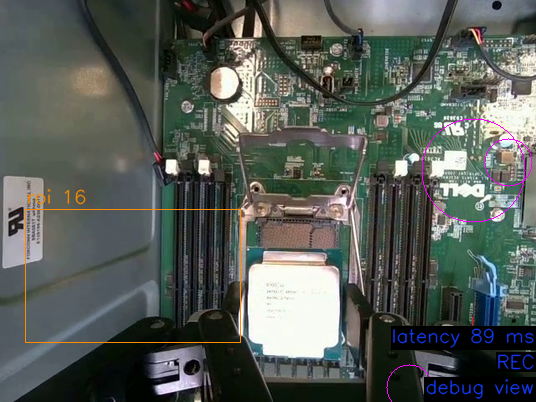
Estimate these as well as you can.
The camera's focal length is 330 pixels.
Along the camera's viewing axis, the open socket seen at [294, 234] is 8 inches out.
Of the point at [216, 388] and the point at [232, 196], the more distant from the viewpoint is the point at [232, 196].
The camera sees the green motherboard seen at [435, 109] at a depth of 8 inches.
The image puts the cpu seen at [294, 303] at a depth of 6 inches.
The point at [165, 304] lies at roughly 9 inches from the camera.
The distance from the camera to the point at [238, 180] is 8 inches.
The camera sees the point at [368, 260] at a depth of 8 inches.
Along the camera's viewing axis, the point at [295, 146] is 8 inches out.
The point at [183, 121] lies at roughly 8 inches from the camera.
